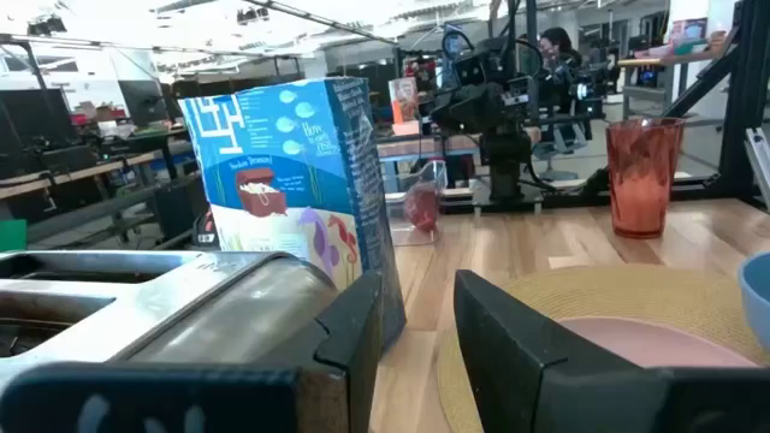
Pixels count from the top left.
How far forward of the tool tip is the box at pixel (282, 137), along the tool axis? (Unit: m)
Roughly 0.248 m.
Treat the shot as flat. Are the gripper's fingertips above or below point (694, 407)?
Above.
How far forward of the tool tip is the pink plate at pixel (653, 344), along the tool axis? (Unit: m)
Roughly 0.170 m.
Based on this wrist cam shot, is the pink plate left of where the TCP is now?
No.
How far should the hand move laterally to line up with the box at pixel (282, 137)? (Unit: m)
0.104 m to the left.
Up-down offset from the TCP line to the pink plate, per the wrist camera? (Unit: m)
0.152 m down.
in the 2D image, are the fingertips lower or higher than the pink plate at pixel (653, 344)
Higher.
